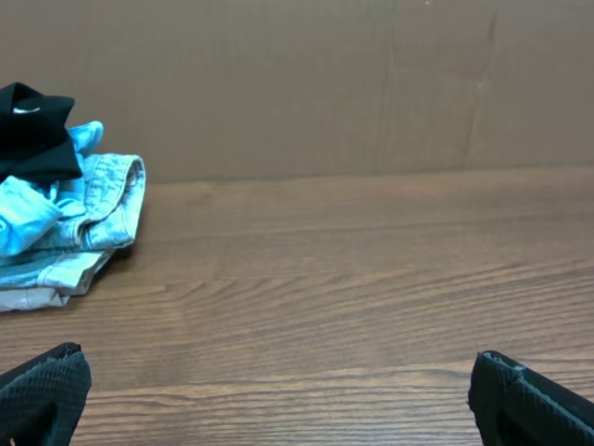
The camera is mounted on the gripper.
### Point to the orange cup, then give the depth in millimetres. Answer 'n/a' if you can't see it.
n/a

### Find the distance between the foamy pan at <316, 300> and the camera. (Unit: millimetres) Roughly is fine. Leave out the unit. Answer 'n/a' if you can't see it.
n/a

### Give the pixel coordinates of a brown cardboard wall. Answer 'n/a' if you can't see it.
<381, 85>

